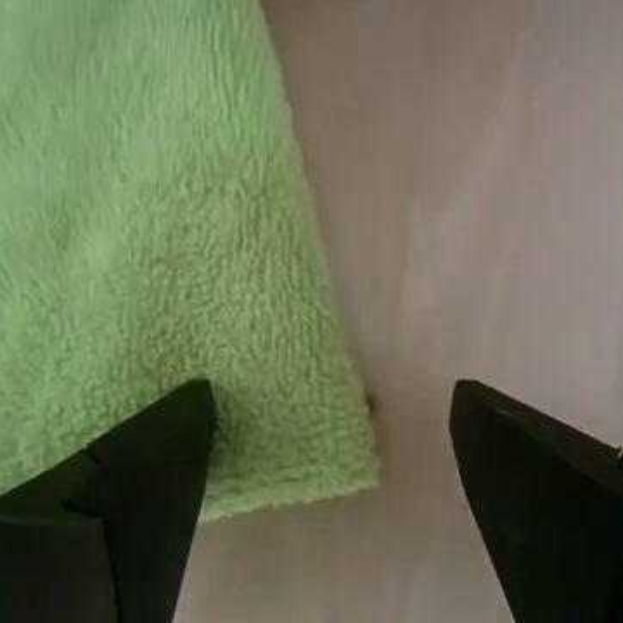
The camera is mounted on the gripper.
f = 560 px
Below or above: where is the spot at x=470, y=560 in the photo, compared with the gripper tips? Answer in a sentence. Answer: The spot at x=470, y=560 appears below the gripper tips in the photo.
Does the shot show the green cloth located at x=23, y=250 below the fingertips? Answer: No.
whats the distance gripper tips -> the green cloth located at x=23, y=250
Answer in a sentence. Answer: The straight-line distance between the gripper tips and the green cloth located at x=23, y=250 is 0.076 meters.
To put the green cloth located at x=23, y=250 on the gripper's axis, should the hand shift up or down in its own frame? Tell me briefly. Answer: Shift up.
